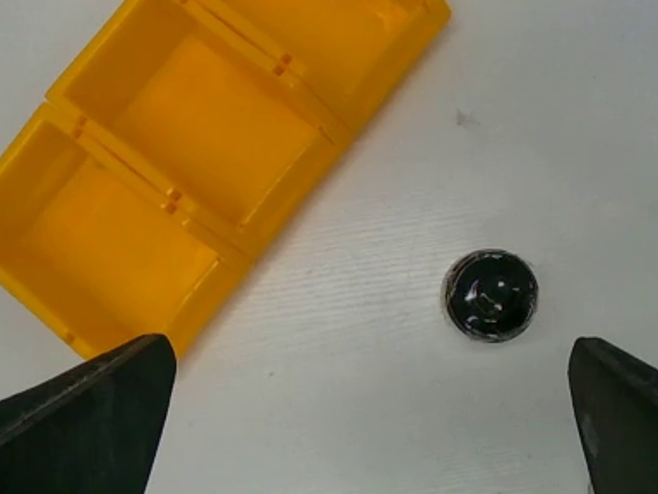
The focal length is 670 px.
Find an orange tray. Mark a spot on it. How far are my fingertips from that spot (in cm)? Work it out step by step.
Where the fingertips would meet: pixel (371, 344), depth ≈ 14.9 cm
Orange tray: pixel (175, 146), depth ≈ 54.1 cm
Forward = object depth − fingertip depth = 54.1 − 14.9 = 39.2 cm
Right of the fingertips ≈ -17.3 cm
Down from the fingertips ≈ -11.5 cm
Total distance = √(forward² + right² + down²) = √(39.2² + (-17.3)² + (-11.5)²) = 44.4 cm
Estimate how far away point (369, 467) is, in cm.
51.9
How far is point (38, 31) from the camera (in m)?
0.557
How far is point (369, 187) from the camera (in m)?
0.534
